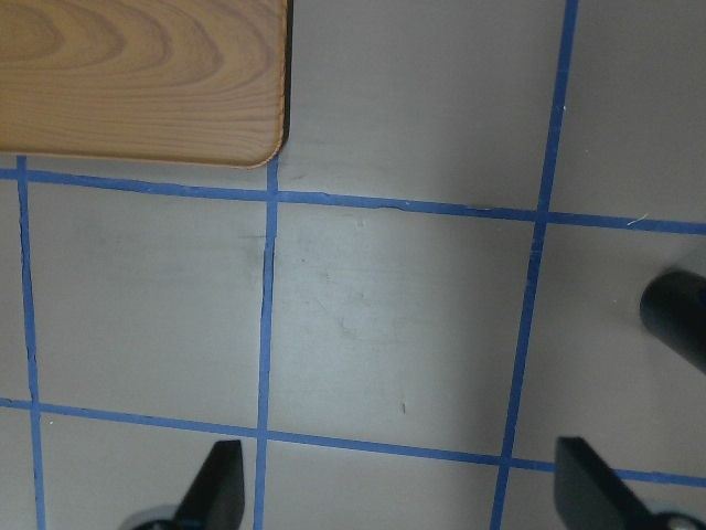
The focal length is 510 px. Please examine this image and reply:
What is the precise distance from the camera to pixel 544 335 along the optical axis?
46.6 cm

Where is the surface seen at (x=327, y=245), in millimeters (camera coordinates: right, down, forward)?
(-28, -17, 467)

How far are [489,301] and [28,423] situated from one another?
487 millimetres

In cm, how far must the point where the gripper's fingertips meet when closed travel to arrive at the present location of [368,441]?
36.0

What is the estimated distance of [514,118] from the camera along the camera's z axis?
0.432 m

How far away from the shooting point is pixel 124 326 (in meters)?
0.500

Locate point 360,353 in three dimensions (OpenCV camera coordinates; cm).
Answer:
(0.2, 8.5, 48.5)

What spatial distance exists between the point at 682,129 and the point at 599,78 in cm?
8.1

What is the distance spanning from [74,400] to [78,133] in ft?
0.876

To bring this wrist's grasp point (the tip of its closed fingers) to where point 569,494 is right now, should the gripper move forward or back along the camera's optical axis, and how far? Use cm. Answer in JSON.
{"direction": "back", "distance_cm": 2.4}

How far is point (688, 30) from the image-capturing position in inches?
16.03

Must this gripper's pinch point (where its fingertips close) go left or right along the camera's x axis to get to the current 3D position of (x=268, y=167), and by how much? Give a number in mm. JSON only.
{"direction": "left", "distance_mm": 92}

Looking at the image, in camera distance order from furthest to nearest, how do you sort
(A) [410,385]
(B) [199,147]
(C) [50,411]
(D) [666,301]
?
(C) [50,411]
(A) [410,385]
(B) [199,147]
(D) [666,301]

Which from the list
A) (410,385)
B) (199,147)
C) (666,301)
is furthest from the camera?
(410,385)

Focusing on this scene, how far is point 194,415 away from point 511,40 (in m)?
0.454

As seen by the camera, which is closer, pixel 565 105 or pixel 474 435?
pixel 565 105

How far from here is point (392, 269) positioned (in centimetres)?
46.6

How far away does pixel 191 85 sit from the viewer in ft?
1.466

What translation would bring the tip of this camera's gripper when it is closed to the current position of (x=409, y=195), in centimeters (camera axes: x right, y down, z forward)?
(3.4, -11.9, 29.2)

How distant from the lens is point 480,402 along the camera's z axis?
484 mm

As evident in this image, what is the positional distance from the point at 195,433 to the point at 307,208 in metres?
0.257

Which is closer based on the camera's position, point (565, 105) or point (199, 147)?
point (565, 105)

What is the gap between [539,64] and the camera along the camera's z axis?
42.2cm

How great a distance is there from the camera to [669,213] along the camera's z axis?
0.437 metres

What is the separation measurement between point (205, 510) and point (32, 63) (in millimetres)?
490

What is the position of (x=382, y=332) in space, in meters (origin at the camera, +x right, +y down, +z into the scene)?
(0.023, 0.065, 0.479)

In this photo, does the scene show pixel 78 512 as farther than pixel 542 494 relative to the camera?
Yes
